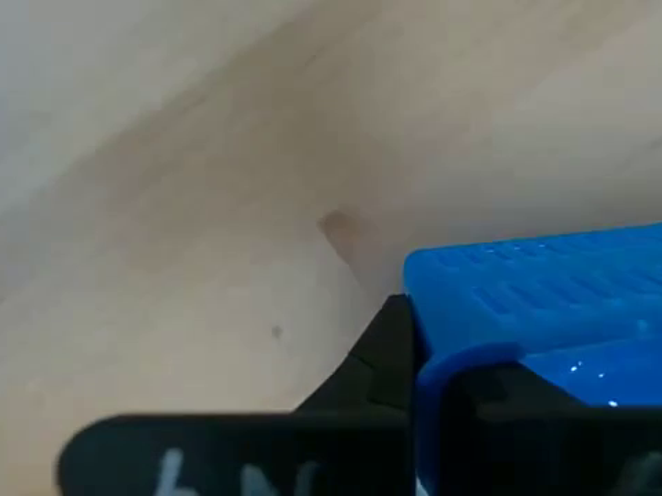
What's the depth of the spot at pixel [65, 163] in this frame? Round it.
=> 11 centimeters
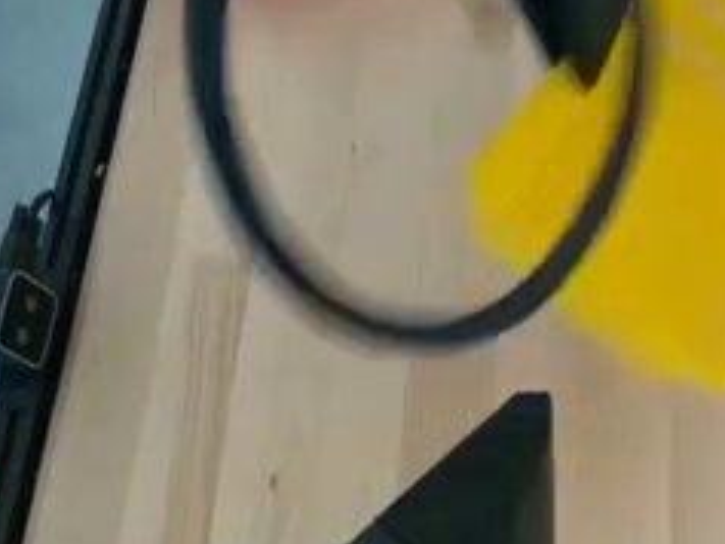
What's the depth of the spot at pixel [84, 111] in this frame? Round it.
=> 63 centimeters
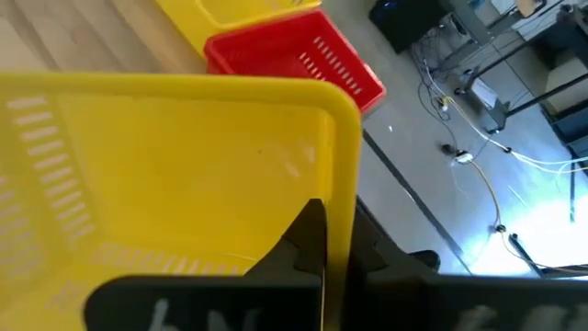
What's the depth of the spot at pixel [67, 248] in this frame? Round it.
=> 16 centimeters
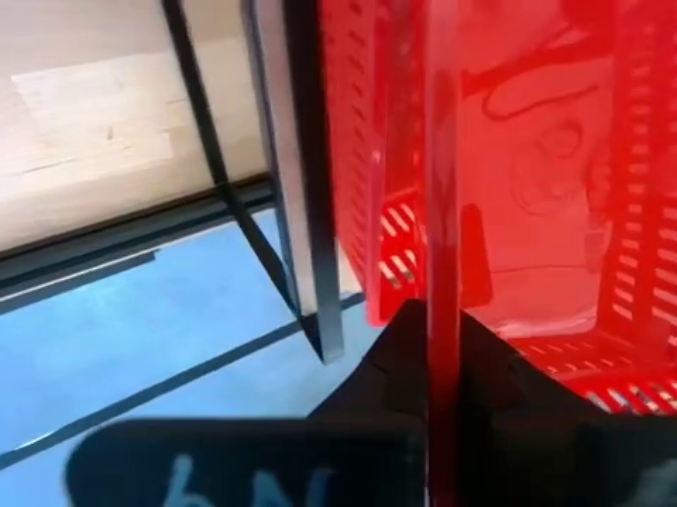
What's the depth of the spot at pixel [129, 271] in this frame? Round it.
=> 35 centimeters
